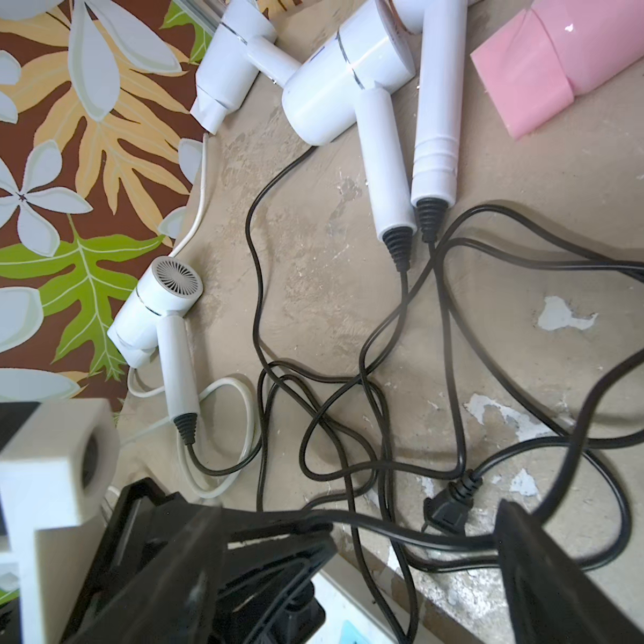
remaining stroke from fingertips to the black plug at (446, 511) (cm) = 9.4
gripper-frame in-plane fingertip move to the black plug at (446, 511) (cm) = 5.6 to the right, 11.6 down
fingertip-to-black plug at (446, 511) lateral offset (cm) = 5.6 to the right
